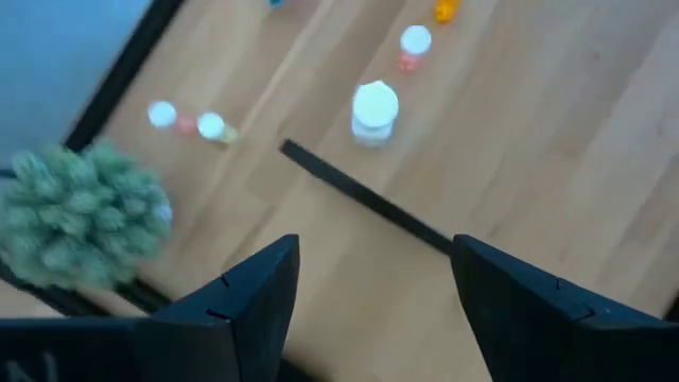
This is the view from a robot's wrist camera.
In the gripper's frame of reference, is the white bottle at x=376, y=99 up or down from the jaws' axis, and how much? up by 0.032 m
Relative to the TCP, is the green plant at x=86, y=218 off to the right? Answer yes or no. no
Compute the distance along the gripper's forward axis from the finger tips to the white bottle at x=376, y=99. 0.210 m
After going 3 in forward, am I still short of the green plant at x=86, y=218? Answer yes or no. yes
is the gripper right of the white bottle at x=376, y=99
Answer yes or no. no
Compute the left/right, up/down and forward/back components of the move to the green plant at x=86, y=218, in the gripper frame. left by 0.235 m; down by 0.065 m; forward by 0.175 m
